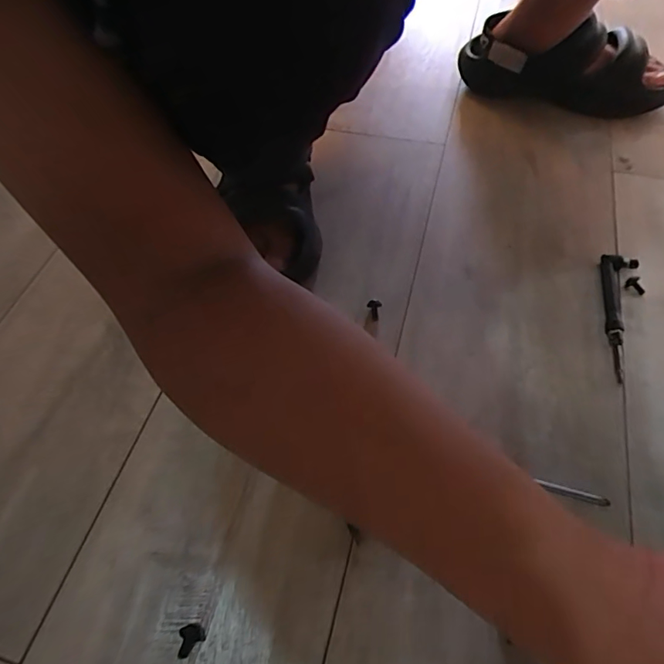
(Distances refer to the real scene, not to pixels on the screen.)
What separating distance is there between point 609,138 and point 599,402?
382 millimetres

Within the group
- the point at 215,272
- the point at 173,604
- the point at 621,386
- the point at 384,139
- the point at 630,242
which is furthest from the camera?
the point at 384,139

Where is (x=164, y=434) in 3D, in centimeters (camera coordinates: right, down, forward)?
(-15.0, 9.2, 41.6)

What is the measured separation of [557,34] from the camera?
1.806ft

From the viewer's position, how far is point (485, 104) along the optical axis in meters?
0.64

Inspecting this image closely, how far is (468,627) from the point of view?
0.32m

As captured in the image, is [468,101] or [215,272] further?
[468,101]

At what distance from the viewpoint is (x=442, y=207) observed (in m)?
0.55

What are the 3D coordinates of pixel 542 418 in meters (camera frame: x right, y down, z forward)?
(0.180, 0.074, 0.399)

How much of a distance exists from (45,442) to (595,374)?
497 mm

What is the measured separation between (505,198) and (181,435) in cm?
43.8

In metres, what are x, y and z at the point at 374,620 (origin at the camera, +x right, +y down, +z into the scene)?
(0.030, 0.204, 0.329)

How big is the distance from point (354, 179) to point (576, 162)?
0.900ft

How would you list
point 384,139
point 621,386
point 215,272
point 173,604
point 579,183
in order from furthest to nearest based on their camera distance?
1. point 384,139
2. point 579,183
3. point 621,386
4. point 173,604
5. point 215,272

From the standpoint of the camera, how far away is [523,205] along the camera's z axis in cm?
53.4

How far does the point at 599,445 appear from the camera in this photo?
385mm

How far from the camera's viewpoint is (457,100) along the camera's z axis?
650 mm

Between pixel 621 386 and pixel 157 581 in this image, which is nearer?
pixel 157 581

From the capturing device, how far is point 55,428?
0.42 metres

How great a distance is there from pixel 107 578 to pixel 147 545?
0.03m

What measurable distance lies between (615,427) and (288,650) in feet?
1.02

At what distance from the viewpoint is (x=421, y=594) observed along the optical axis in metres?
0.34
